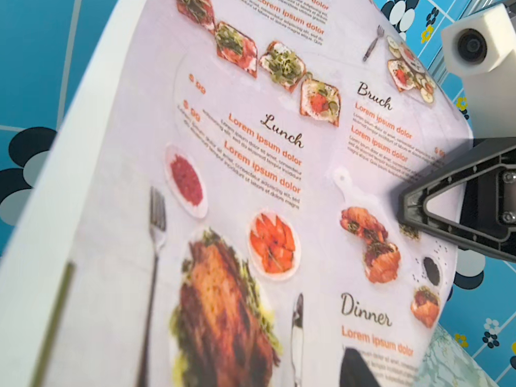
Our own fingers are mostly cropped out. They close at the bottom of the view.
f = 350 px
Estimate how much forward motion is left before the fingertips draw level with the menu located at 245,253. 41 mm
